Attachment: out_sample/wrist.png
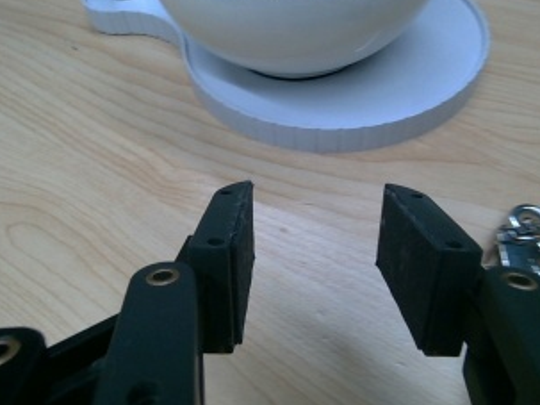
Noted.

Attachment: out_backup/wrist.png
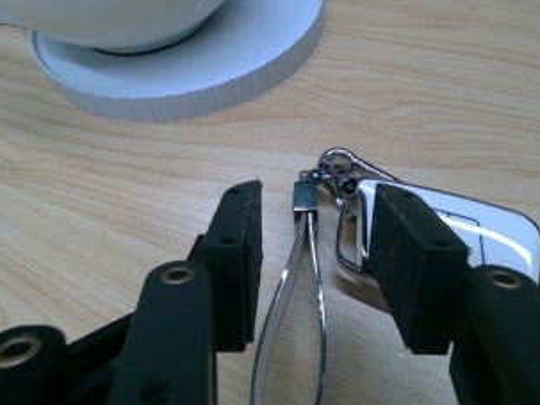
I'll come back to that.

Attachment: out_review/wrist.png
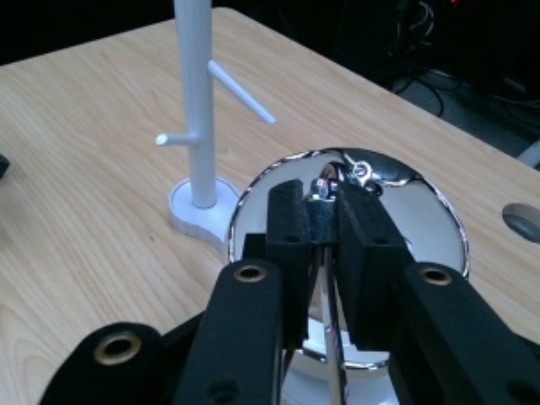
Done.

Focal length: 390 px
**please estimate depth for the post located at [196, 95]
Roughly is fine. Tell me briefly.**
Its depth is about 0.25 metres.

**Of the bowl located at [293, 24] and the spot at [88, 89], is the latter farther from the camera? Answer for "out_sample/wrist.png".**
Yep

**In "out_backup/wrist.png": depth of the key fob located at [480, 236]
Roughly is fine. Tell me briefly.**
0.11 metres.

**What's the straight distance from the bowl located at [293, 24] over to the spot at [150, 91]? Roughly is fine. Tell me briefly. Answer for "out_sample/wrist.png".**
They're about 0.11 metres apart.

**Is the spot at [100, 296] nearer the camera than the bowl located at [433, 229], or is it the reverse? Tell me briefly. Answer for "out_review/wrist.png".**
The bowl located at [433, 229] is closer to the camera.

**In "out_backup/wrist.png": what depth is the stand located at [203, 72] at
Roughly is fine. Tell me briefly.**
About 0.19 metres.

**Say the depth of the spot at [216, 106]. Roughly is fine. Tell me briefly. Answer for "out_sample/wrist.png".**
It's 0.19 metres away.

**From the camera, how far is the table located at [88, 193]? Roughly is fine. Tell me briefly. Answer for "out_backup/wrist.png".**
Around 0.17 metres.

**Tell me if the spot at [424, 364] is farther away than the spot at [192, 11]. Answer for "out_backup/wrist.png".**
Nope

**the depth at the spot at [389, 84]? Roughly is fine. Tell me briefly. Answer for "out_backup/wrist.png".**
0.19 metres.

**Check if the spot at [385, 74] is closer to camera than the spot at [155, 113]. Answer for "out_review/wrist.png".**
Nope

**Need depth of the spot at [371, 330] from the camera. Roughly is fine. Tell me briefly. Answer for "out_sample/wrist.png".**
The depth is 0.13 metres.

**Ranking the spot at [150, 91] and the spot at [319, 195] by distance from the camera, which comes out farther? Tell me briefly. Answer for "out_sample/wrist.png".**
I think the spot at [150, 91].

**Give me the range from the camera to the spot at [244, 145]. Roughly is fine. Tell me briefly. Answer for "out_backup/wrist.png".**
0.18 metres or so.

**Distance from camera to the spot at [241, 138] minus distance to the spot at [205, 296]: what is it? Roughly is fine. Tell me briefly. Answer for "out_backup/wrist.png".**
My estimate is 0.11 metres.

